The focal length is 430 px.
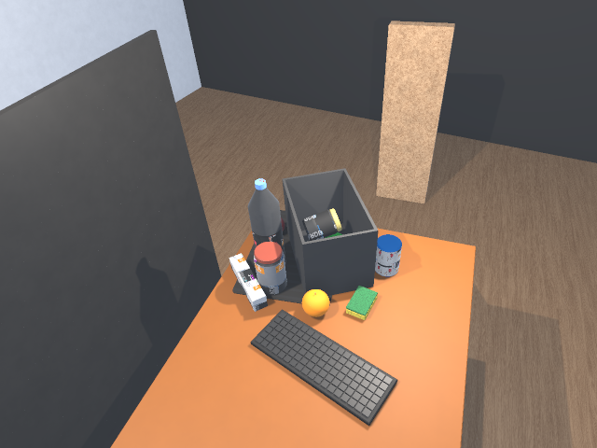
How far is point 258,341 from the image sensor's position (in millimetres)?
1107

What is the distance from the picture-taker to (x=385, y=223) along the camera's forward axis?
270.8 centimetres

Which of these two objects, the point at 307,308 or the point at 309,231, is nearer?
the point at 307,308

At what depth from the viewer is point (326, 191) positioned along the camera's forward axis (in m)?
1.354

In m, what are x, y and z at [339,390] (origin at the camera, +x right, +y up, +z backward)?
(0.095, -0.388, -0.992)

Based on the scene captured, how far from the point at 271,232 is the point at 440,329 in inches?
20.55

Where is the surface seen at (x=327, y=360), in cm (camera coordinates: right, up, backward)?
(7.3, -33.8, -105.4)

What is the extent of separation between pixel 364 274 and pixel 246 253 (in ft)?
1.314

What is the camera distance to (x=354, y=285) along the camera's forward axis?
121.8 cm

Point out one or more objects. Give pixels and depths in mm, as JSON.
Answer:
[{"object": "jar", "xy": [322, 225], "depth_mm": 1268}, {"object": "box", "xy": [248, 282], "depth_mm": 1223}, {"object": "can", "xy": [388, 255], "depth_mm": 1206}]

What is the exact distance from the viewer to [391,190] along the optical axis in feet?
9.358

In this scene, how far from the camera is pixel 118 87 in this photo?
45.59 inches

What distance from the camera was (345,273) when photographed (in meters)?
1.179

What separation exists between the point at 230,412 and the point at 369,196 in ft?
7.024

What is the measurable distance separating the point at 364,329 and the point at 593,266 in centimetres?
188.1

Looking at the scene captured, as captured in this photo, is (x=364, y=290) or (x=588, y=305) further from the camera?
(x=588, y=305)

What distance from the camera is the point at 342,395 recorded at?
983 millimetres

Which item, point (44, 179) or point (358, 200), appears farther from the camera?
point (358, 200)
